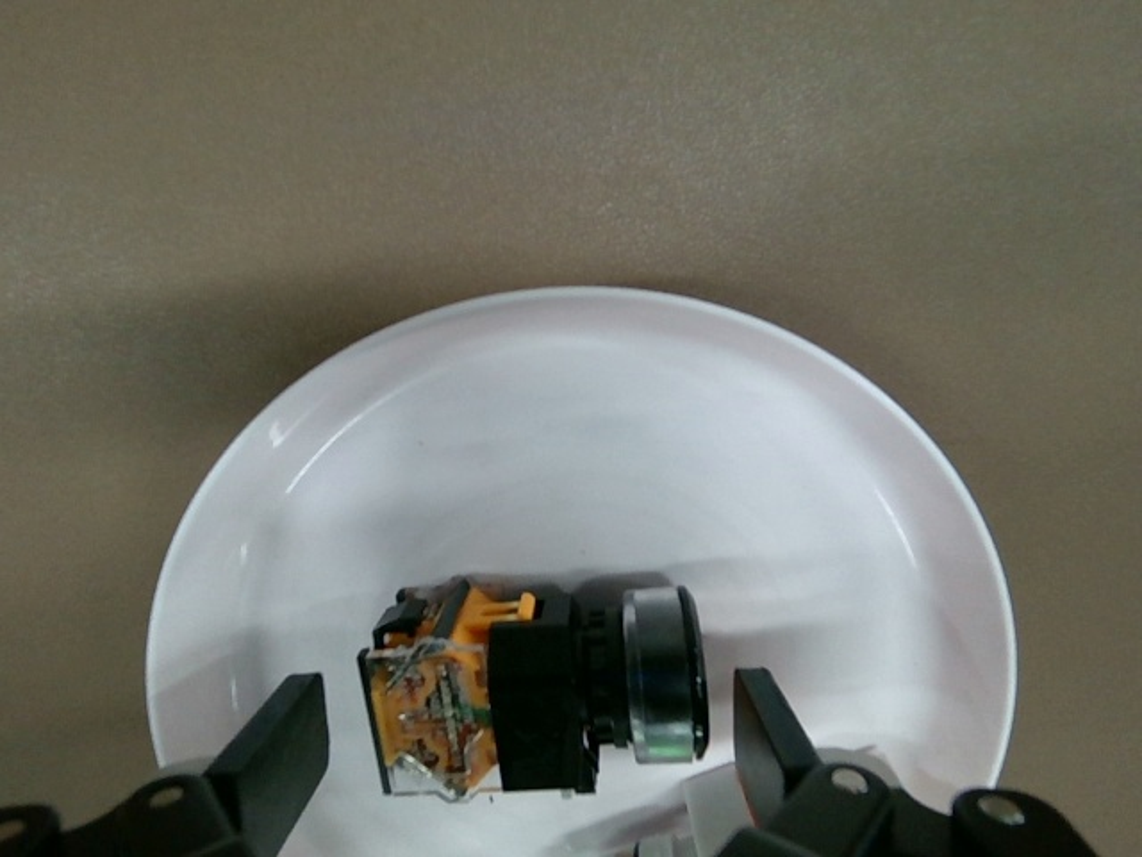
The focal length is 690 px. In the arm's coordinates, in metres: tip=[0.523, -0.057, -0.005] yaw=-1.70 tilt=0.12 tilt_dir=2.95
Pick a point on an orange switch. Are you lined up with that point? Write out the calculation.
Orange switch: at (509, 688)
Going straight down, the gripper lands at: (529, 682)
Gap right in the picture ≈ -0.001 m
Gap up in the picture ≈ 0.016 m
Picture right, in the arm's axes = (cos(yaw), sin(yaw)) = (cos(-1.70), sin(-1.70)) = (-0.129, -0.992)
Picture up, in the arm's axes = (-sin(yaw), cos(yaw)) = (0.992, -0.129)
Move = gap right × picture right + gap up × picture up = -0.001 × (-0.129, -0.992) + 0.016 × (0.992, -0.129) = (0.016, -0.001) m
Goal = tip + move = (0.523, -0.057) + (0.016, -0.001) = (0.539, -0.058) m
Distance to move = √(0.016² + (-0.001)²) = 0.016 m
Lined up (within 0.02 m)? 0.016 < 0.02, so yes
